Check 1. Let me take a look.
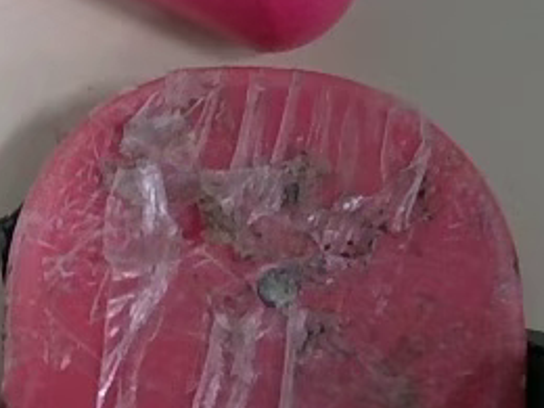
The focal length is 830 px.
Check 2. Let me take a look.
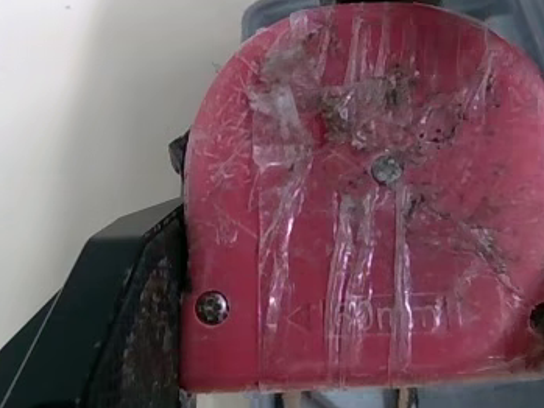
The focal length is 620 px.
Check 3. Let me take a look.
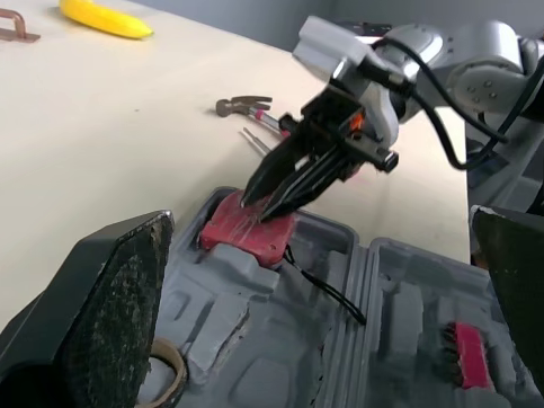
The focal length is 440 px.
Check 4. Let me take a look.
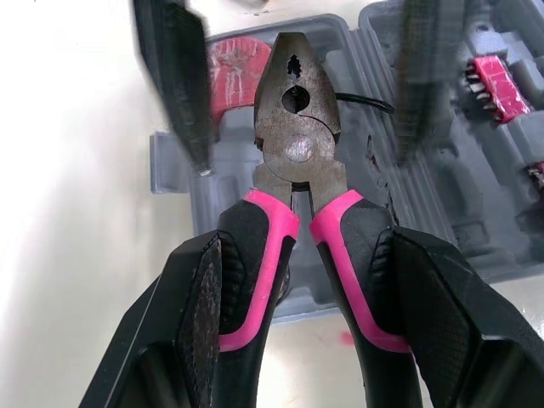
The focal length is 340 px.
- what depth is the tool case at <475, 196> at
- About 18.1 cm.
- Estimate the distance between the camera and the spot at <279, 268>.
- About 8.3 cm.
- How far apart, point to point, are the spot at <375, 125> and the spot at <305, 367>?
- About 14.1 cm.
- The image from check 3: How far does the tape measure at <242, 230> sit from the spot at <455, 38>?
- About 21.2 cm.
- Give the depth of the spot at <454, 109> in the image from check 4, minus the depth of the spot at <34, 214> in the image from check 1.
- 11.7 cm.
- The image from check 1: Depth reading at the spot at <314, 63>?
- About 11.4 cm.
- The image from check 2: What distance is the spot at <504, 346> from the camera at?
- About 8.1 cm.
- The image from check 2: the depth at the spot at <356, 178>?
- About 8.8 cm.
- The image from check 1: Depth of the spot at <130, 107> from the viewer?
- About 9.0 cm.
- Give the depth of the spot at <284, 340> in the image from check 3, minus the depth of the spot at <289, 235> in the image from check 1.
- 16.2 cm.
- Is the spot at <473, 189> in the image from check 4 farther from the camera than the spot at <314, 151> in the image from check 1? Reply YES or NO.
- YES.
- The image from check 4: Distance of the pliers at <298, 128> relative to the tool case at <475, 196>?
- About 13.0 cm.
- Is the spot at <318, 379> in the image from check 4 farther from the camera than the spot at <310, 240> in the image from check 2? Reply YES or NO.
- YES.
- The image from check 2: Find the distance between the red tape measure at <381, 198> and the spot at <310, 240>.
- About 1.2 cm.
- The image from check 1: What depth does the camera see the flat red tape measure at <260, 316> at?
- About 8.5 cm.
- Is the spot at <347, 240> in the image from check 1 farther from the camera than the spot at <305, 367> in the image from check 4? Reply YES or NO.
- NO.
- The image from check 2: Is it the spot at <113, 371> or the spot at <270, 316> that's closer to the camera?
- The spot at <113, 371>.
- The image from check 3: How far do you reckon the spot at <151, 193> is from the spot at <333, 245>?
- About 14.7 cm.
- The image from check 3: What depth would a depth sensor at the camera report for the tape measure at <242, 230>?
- About 30.7 cm.
